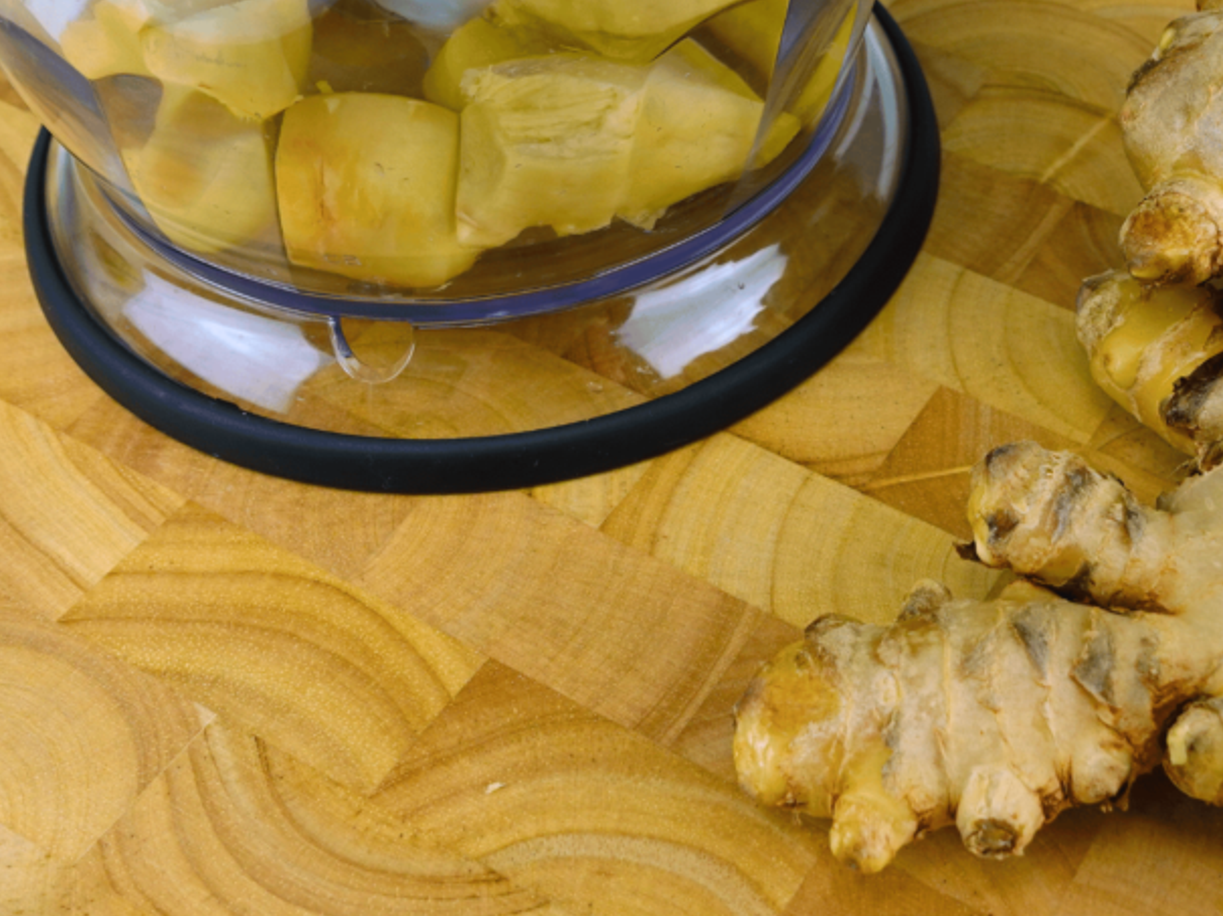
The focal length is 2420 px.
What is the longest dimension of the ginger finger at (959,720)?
57 millimeters
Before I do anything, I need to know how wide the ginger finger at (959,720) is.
31 millimeters
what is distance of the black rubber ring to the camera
338 millimeters
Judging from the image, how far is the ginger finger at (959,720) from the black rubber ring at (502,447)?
85 millimeters
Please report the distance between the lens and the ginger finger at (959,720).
291 millimeters
